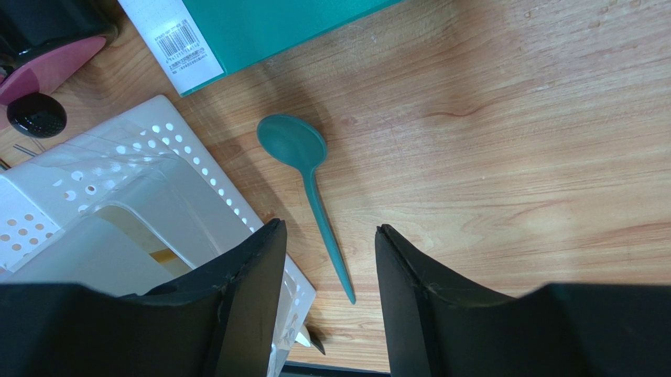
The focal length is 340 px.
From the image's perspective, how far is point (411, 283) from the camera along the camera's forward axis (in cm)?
8.1

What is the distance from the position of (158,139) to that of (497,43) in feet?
0.632

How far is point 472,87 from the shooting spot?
0.519ft

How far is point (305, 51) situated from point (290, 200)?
106 mm

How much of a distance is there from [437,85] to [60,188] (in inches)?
7.43

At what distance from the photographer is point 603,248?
0.596 feet

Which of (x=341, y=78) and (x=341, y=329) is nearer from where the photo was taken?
(x=341, y=78)

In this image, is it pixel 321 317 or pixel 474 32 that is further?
pixel 321 317

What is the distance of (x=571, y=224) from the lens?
180mm

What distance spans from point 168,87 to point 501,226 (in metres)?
0.227

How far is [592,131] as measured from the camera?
0.151 meters

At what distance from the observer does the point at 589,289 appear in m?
0.034

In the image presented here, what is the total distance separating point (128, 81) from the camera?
9.07 inches

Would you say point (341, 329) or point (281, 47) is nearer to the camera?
point (281, 47)

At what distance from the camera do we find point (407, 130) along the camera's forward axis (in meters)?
0.182

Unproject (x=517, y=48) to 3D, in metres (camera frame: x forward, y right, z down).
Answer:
(0.143, 0.080, -0.059)

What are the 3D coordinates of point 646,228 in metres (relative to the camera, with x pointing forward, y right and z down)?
(0.168, 0.158, 0.021)
